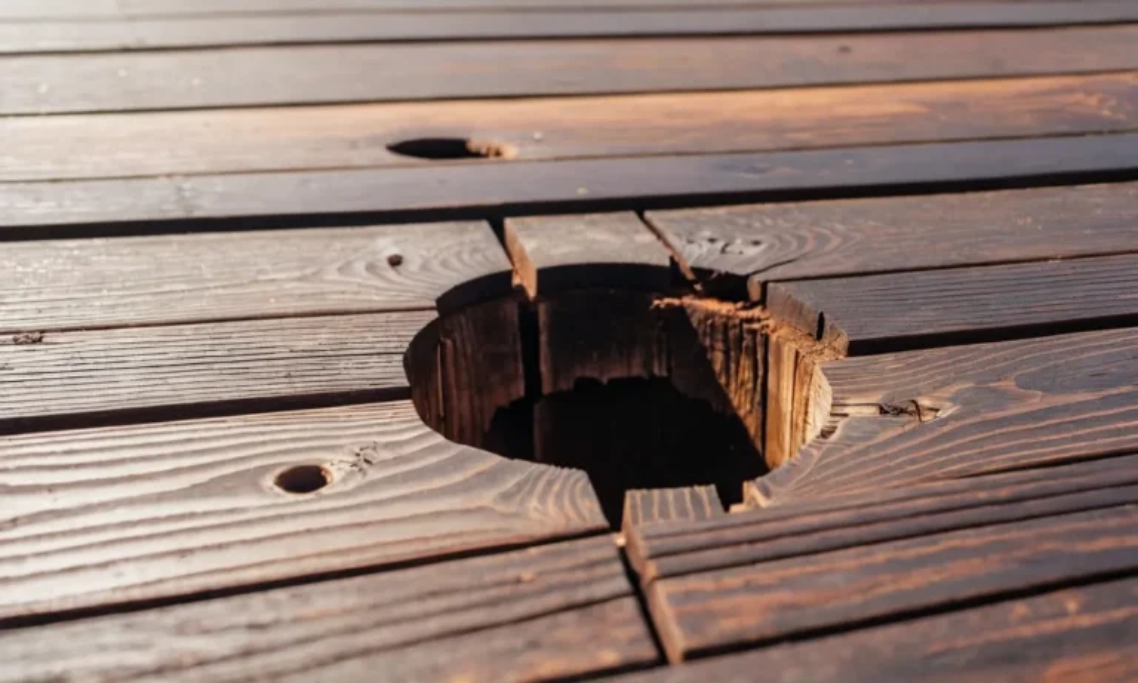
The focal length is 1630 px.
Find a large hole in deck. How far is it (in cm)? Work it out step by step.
Position in the image: (600, 388)
Endpoints: (408, 362), (757, 412)
Apparent size = √((757 - 408)² + (412 - 362)²) = 353 px
Actual size ≈ 24.9 cm
Depth = focal length · actual size / apparent size = 1630 · 24.9 / 353 = 115.0 cm
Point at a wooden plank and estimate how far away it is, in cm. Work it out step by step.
Position in the image: (587, 254)
Endpoints: (507, 248), (670, 258)
Apparent size = √((670 - 507)² + (258 - 248)²) = 163 px
Actual size ≈ 11.5 cm
Depth = focal length · actual size / apparent size = 1630 · 11.5 / 163 = 115.0 cm
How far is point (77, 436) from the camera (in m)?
0.948
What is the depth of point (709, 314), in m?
1.127
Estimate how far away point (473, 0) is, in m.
1.764
